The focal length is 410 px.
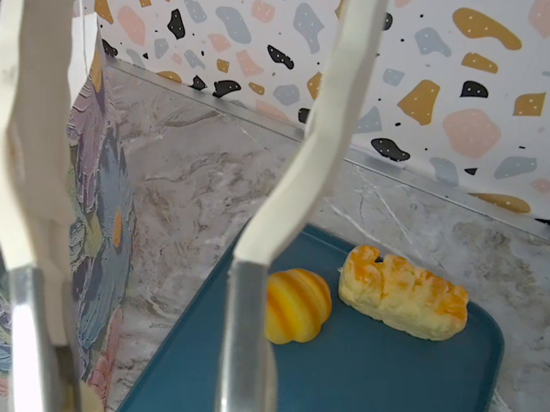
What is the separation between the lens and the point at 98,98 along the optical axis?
268mm

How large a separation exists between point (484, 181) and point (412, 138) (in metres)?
0.094

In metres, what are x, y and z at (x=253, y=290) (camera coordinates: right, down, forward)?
(-0.004, 0.013, 0.069)

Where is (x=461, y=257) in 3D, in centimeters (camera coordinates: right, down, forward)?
(19.3, 5.7, 53.8)

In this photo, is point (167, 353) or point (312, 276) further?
point (312, 276)

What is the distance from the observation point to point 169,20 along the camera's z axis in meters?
0.611

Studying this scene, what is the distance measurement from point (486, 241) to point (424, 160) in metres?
0.120

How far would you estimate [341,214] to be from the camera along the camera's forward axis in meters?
0.553

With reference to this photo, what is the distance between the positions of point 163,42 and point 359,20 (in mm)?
620

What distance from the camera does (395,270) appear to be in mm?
454

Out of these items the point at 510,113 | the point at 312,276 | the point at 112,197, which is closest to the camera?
the point at 112,197

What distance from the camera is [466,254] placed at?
54.1 cm

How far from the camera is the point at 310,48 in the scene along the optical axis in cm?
56.7

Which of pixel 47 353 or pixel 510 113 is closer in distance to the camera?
pixel 47 353

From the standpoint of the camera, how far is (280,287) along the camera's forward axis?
0.423m

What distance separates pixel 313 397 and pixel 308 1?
41.1 centimetres

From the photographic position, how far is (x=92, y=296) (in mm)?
300

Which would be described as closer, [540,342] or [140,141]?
[540,342]

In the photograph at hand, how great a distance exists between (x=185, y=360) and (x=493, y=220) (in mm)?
392

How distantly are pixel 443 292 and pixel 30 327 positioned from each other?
43.4cm

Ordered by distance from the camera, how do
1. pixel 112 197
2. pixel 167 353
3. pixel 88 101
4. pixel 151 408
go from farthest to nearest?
pixel 167 353 > pixel 151 408 > pixel 112 197 > pixel 88 101

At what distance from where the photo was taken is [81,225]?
0.263 m

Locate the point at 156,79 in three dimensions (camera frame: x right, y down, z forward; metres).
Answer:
(-0.199, -0.197, 0.673)
